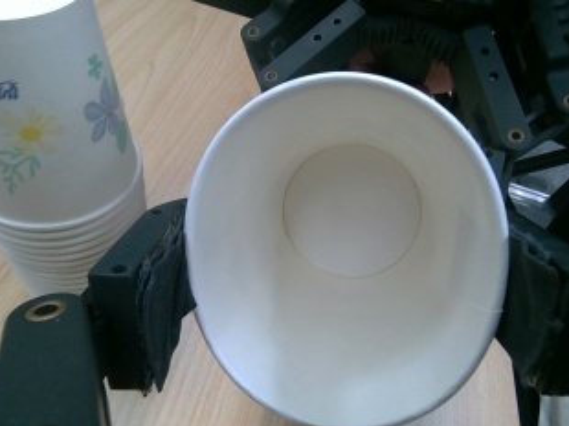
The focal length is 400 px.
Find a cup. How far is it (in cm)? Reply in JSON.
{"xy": [347, 248], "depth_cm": 14.0}
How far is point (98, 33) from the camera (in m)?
0.14
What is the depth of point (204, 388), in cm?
22.1
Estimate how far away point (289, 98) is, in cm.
8.3
